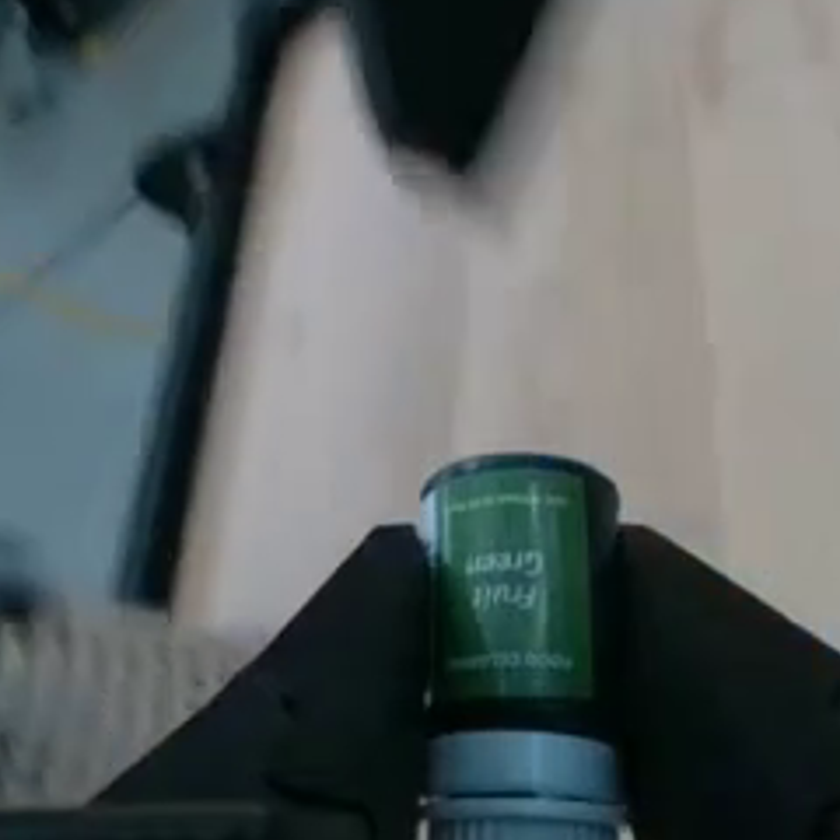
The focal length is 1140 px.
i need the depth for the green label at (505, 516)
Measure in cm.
9.5 cm
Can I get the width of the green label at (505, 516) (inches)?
0.5 in
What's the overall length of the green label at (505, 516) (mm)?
19 mm
